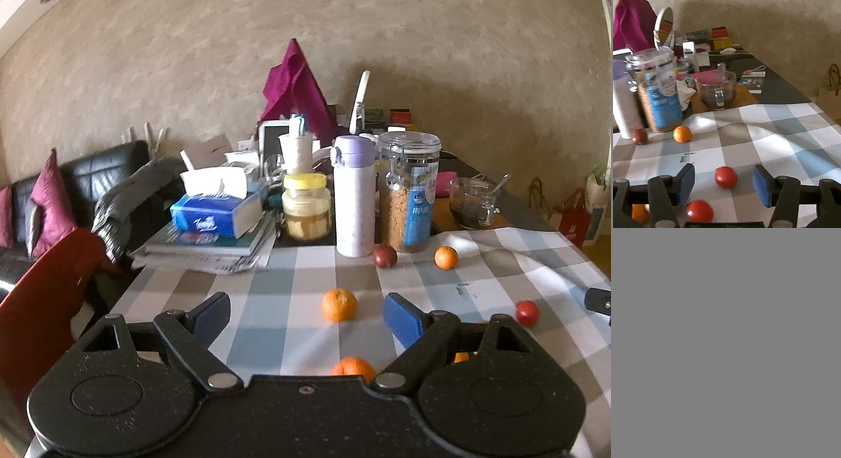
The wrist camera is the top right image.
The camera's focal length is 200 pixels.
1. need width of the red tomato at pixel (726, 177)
0.036 m
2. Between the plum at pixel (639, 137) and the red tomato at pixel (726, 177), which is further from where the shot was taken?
The plum
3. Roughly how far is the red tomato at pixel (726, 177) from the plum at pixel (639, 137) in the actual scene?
0.232 m
